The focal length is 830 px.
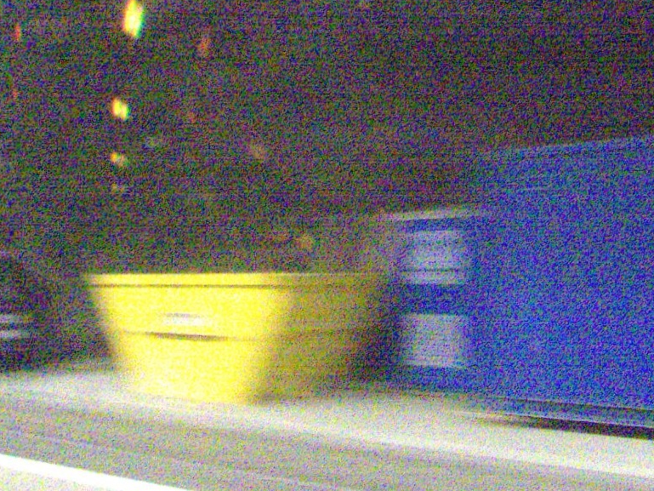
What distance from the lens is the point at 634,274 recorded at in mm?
7271

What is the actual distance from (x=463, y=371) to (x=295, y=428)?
2.66 metres

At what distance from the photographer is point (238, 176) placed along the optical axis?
1512cm

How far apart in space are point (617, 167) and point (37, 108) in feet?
43.6

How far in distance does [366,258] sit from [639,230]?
6.66m

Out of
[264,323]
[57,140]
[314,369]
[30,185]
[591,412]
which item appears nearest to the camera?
[591,412]

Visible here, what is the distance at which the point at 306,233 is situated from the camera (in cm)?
1436

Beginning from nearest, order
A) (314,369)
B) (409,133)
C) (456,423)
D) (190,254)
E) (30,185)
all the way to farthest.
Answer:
1. (456,423)
2. (314,369)
3. (409,133)
4. (190,254)
5. (30,185)

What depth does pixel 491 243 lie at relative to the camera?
837cm

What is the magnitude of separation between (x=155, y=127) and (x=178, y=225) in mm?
1826

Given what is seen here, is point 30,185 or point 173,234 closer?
point 173,234

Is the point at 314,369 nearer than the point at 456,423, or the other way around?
the point at 456,423

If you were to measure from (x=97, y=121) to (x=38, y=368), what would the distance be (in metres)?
4.57

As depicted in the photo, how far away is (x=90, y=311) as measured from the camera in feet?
61.1

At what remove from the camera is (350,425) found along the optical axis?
8604 millimetres

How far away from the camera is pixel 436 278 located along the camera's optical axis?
1069 cm

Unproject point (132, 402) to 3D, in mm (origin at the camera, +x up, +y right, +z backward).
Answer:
(-1828, -2275, -10804)

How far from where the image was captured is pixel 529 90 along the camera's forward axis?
35.0 feet

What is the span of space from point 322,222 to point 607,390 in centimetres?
731

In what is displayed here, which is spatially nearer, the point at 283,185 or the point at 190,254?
the point at 283,185

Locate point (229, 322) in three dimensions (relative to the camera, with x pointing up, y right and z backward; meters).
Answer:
(-0.87, -1.10, -10.33)

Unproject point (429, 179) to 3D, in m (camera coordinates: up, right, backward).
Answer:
(0.93, 1.53, -12.36)

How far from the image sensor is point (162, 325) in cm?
1129
